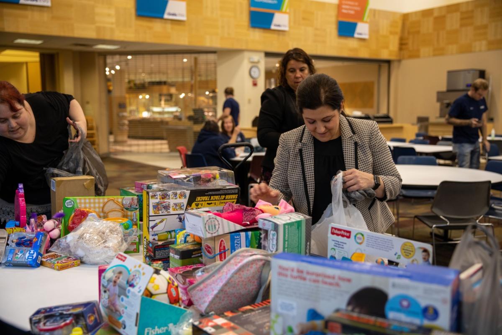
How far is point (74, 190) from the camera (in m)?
2.36
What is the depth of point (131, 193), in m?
2.29
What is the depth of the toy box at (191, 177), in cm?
213.3
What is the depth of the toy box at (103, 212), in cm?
222.3
